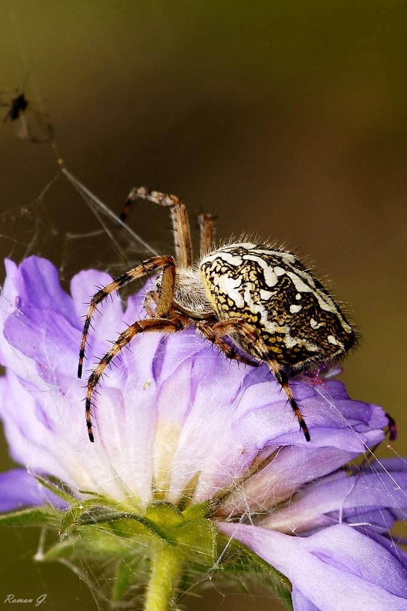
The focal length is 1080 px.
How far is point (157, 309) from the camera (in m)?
0.068
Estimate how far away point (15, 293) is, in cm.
6.2
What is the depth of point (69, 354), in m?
0.063
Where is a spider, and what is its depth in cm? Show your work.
Pixel: (232, 304)
Edge pixels: (114, 280), (354, 333)
Apparent span = √((354 - 114)² + (333 - 280)²) = 246 px
Actual span ≈ 1.5 cm
Distance from the camera = focal length · actual span / apparent span = 1080 · 1.5 / 246 = 6.6 cm
